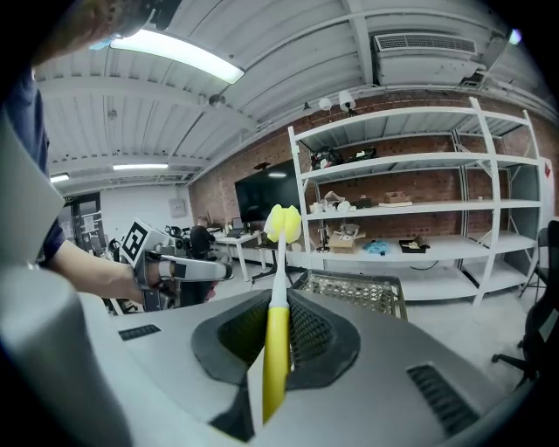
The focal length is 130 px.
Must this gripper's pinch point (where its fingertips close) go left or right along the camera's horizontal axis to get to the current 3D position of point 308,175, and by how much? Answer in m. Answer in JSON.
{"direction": "right", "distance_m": 0.278}

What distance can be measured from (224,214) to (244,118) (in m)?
2.161

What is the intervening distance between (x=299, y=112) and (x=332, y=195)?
136.0 cm

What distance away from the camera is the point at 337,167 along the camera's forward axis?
1.055m

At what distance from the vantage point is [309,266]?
4.555 feet

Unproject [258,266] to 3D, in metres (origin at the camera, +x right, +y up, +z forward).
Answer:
(-0.433, -0.885, 2.569)

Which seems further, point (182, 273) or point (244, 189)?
point (244, 189)

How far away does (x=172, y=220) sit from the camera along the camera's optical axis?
3754 millimetres

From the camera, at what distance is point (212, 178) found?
3.172 m

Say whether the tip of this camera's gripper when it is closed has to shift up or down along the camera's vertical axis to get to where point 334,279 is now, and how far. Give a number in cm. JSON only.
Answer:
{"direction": "down", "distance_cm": 31.1}

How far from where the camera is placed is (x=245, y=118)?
185.8cm

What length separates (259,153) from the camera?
2.252m

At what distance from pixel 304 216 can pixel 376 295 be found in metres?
0.928

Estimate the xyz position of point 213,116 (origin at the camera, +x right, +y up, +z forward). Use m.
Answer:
(-1.122, 1.786, 1.722)

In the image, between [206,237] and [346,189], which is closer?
[346,189]

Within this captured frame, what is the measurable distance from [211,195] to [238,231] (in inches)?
70.08

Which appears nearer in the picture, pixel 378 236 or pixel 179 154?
pixel 378 236

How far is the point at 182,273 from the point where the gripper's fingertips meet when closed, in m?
0.129

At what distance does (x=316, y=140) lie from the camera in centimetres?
133.9

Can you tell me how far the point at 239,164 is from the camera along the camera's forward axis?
256.2cm

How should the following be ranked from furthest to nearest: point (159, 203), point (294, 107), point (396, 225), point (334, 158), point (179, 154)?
1. point (159, 203)
2. point (179, 154)
3. point (294, 107)
4. point (396, 225)
5. point (334, 158)

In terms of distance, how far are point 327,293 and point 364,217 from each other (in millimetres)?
1303

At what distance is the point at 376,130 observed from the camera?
1.055 m

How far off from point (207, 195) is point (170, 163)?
1291mm

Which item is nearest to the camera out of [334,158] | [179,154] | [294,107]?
[334,158]

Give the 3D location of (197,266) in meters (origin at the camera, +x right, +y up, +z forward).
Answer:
(-0.110, -0.059, 0.155)

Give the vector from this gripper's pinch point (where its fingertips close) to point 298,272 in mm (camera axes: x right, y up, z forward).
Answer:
(307, -791, 2032)
